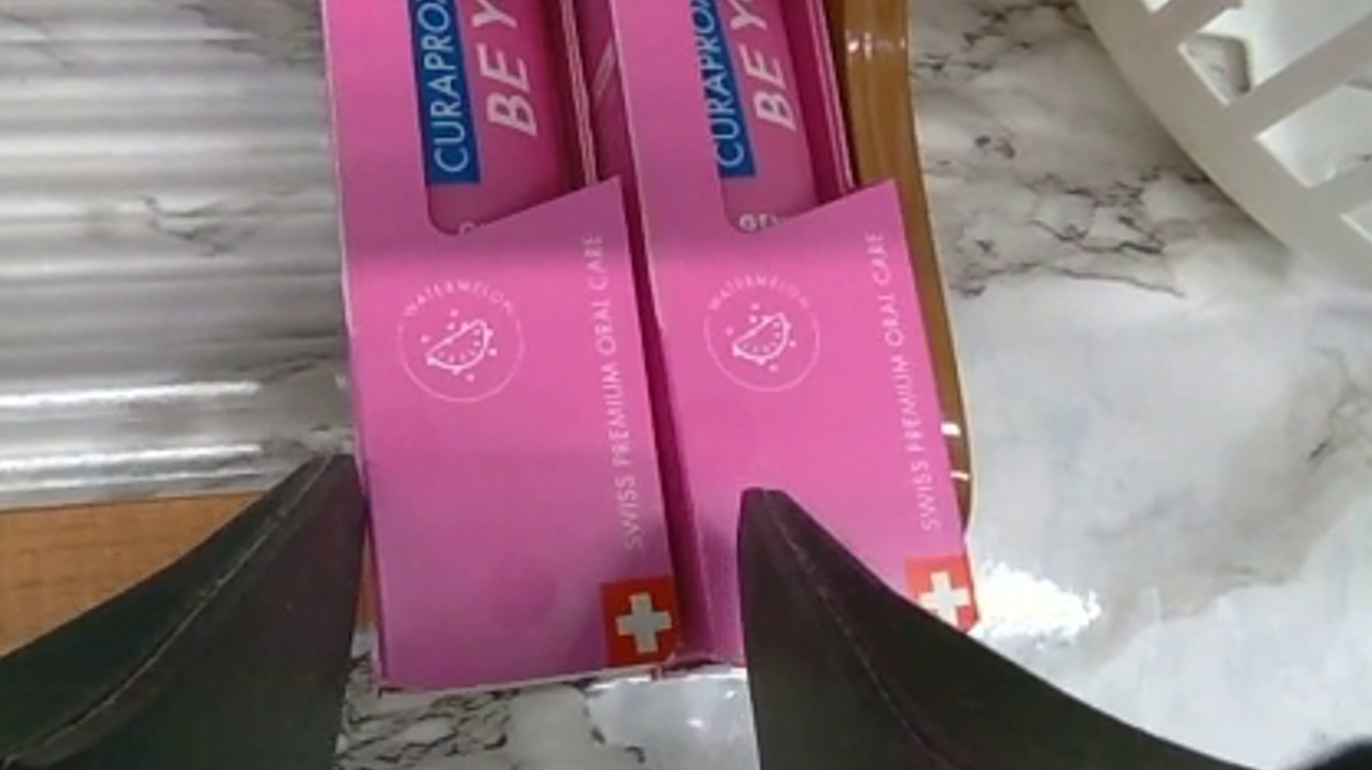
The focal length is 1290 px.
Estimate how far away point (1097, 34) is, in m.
0.26
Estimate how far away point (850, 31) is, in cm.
19.3
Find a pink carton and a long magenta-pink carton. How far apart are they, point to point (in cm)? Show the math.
Pink carton: pixel (797, 386), depth ≈ 16.6 cm
Long magenta-pink carton: pixel (498, 353), depth ≈ 16.0 cm
Gap in the image plane ≈ 3.8 cm
Depth gap = 16.6 - 16.0 = 0.6 cm
Distance = sqrt(gap in the image plane^2 + depth gap^2) = sqrt(3.8^2 + 0.6^2) = 3.8 cm
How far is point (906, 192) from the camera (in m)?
0.19
